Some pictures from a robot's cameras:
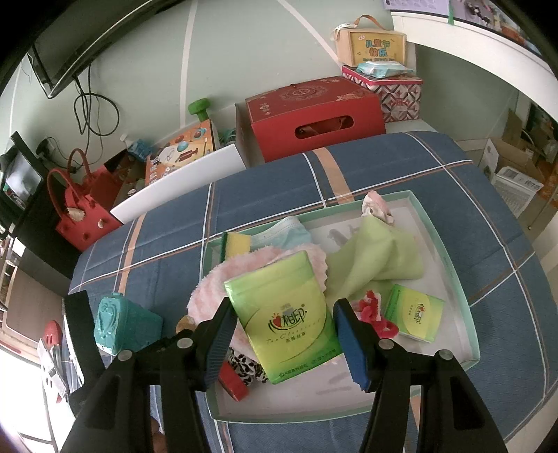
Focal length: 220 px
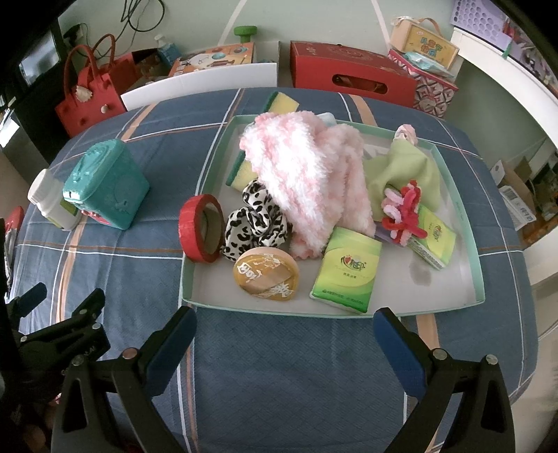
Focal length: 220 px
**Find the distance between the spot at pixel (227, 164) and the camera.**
23 centimetres

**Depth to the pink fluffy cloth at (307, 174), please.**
13 centimetres

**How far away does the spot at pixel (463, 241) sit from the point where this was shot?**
19 centimetres

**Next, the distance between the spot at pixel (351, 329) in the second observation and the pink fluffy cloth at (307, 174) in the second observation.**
13 centimetres

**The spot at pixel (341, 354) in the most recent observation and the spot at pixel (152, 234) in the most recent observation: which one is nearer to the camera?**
the spot at pixel (341, 354) in the most recent observation

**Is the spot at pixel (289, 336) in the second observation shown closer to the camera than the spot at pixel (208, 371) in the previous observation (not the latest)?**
no

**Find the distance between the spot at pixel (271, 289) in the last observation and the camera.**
16 centimetres

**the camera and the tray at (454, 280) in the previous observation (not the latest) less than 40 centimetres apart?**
yes

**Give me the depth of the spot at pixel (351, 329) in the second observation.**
17 centimetres

